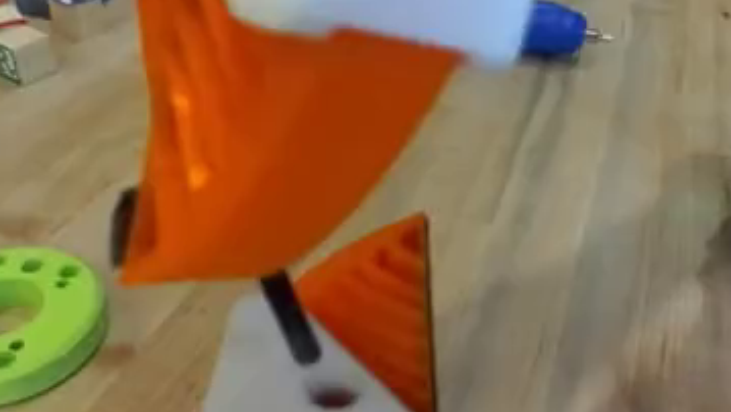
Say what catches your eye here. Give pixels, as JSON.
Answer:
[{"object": "screw", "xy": [288, 319]}]

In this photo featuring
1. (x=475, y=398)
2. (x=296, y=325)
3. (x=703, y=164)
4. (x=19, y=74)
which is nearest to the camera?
(x=296, y=325)

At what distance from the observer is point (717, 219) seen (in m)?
0.460

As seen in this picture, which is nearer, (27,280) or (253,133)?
(253,133)

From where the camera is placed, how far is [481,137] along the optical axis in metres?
0.528

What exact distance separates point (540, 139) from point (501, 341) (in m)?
0.201

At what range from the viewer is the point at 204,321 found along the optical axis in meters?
0.383

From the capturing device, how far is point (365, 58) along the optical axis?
0.237 ft

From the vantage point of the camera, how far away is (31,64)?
0.560 meters

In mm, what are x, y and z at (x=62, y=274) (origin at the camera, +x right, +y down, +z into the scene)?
(-150, 34, 384)

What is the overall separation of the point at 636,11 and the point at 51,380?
24.61 inches

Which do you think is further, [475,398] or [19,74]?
[19,74]

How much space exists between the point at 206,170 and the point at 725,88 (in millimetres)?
614

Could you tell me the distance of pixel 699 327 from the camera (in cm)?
38.6

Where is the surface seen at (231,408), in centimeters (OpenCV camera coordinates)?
(-2.6, 4.0, 14.8)

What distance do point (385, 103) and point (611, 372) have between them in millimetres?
322

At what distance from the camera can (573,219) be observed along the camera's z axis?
0.456m

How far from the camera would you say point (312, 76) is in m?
0.074
